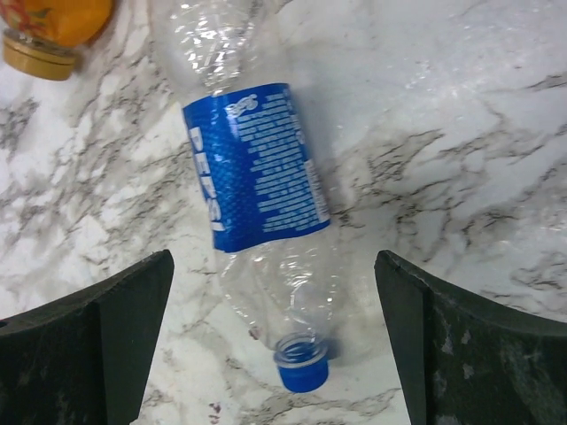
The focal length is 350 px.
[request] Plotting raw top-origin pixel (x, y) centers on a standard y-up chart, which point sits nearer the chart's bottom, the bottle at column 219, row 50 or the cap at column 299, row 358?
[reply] the bottle
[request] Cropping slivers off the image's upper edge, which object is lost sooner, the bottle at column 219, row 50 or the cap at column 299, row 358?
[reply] the bottle
